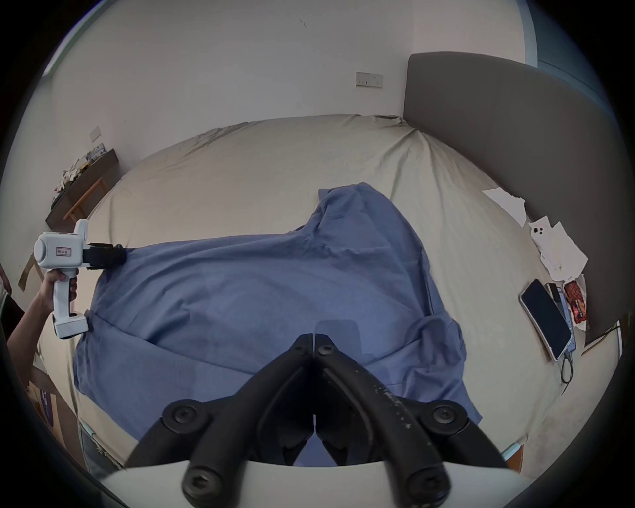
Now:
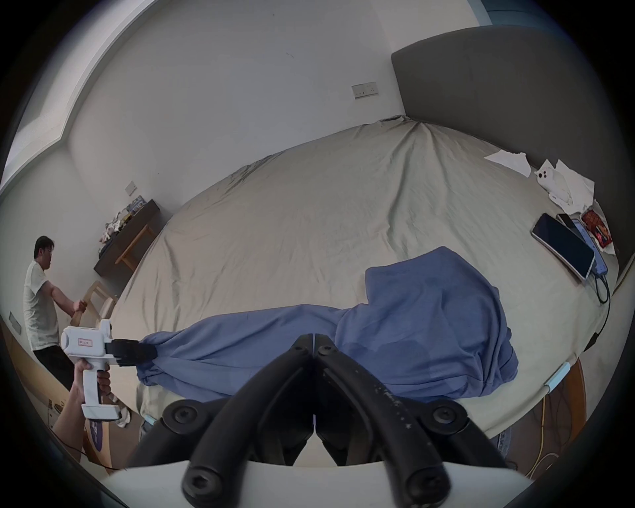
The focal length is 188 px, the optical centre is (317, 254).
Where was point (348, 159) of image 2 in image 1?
[330, 147]
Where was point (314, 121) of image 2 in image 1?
[305, 97]
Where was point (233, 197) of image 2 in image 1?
[190, 162]
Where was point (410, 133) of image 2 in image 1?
[405, 138]
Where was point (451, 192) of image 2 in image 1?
[445, 225]
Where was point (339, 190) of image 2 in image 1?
[312, 185]
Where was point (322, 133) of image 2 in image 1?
[309, 112]
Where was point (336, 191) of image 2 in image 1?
[308, 186]
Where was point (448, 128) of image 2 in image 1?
[446, 145]
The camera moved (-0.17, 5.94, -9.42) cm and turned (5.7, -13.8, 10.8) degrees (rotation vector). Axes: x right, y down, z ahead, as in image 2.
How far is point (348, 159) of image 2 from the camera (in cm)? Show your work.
Same point in image 1: (330, 147)
Lens distortion: too large to triangulate
Depth: about 65.7 cm
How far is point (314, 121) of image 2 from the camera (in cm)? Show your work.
Same point in image 1: (305, 97)
Lens distortion: too large to triangulate
Depth: about 108.7 cm
